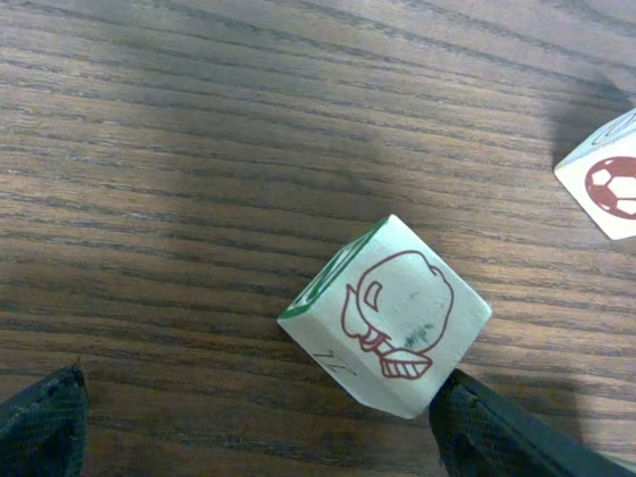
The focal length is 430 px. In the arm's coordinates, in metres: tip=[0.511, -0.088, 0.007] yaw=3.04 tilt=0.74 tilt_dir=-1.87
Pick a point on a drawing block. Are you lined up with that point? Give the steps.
Drawing block: at (384, 318)
Spot straight below the gripper: (246, 387)
Error right in the image ≈ 0.024 m
Error up in the image ≈ 0.015 m
Image right, in the arm's axes = (cos(yaw), sin(yaw)) = (cos(3.04), sin(3.04)) = (-0.995, 0.101)
Image up, in the arm's axes = (-sin(yaw), cos(yaw)) = (-0.101, -0.995)
Move = error right * image right + error up * image up = 0.024 * (-0.995, 0.101) + 0.015 * (-0.101, -0.995) = (-0.025, -0.013) m
Target = tip + move = (0.511, -0.088) + (-0.025, -0.013) = (0.486, -0.101) m
Distance to move = sqrt((-0.025)^2 + (-0.013)^2) = 0.028 m
Lined up (within 0.02 m)? 0.028 >= 0.02, so no
